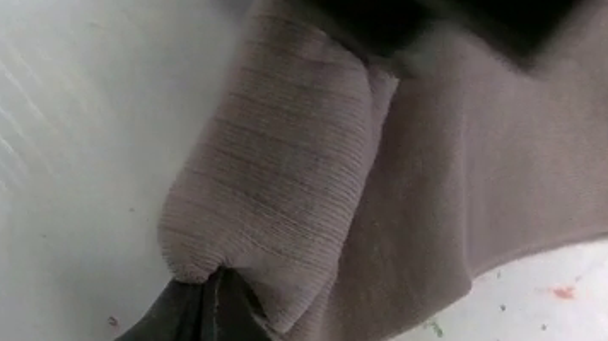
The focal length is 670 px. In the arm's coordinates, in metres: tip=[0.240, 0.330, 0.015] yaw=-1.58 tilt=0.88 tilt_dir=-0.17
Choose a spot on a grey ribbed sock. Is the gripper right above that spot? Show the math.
Grey ribbed sock: at (268, 167)
Spot straight below the gripper: (201, 276)
Error right in the image ≈ 0.011 m
Error up in the image ≈ 0.025 m
Image right, in the arm's axes = (cos(yaw), sin(yaw)) = (cos(-1.58), sin(-1.58)) = (-0.009, -1.000)
Image up, in the arm's axes = (-sin(yaw), cos(yaw)) = (1.000, -0.009)
Move = error right × image right + error up × image up = 0.011 × (-0.009, -1.000) + 0.025 × (1.000, -0.009) = (0.025, -0.011) m
Target = tip + move = (0.240, 0.330) + (0.025, -0.011) = (0.265, 0.319) m
Length of the move = √(0.025² + (-0.011)²) = 0.027 m
Lined up (within 0.02 m)? 0.027 ≥ 0.02, so no
